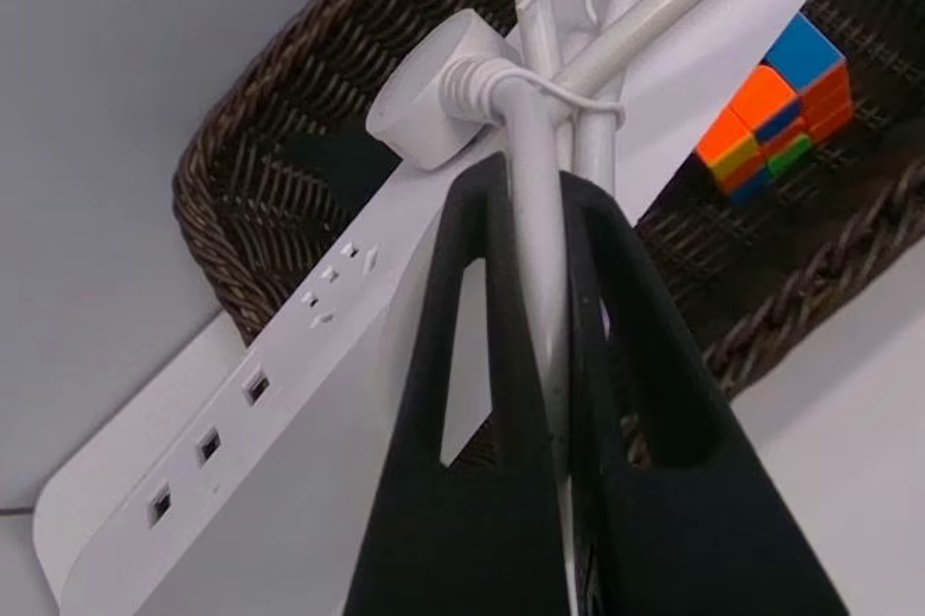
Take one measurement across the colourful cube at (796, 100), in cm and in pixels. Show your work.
True span: about 6.3 cm
Endpoints: (726, 192), (836, 50)
Apparent span = sqrt((836 - 726)^2 + (192 - 50)^2) = 180 px
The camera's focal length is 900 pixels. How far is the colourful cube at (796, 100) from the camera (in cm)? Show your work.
Depth = focal length * true span / apparent span = 900 * 6.3 / 180 = 31.5 cm
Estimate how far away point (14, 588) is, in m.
0.447
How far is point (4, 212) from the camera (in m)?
0.338
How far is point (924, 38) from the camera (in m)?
0.339
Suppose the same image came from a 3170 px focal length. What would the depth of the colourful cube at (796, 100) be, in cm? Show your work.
Depth = focal length * true span / apparent span = 3170 * 6.3 / 180 = 111.0 cm
